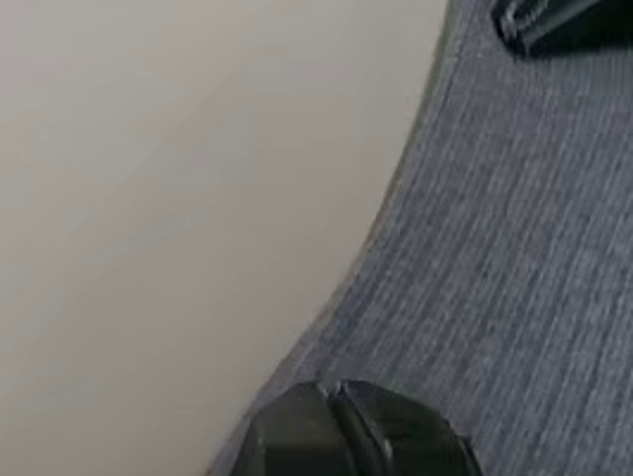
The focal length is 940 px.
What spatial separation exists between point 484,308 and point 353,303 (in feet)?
0.047

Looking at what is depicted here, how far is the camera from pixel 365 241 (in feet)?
0.412

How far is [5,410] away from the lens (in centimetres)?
10.9

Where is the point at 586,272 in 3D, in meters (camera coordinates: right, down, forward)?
(0.030, 0.004, 0.108)

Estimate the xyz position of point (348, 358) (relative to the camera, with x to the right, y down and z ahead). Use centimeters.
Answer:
(0.3, 1.3, 10.0)

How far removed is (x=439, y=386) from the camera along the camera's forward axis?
97mm

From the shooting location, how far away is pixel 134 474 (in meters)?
0.104

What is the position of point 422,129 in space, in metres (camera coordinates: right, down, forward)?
(0.013, -0.013, 0.120)

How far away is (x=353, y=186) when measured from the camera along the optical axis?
13.2 cm

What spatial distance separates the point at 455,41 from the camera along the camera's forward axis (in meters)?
0.129

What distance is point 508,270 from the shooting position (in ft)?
0.352

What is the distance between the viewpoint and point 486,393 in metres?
0.097

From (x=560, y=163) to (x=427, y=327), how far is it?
0.100ft

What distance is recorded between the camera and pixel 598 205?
0.115 metres
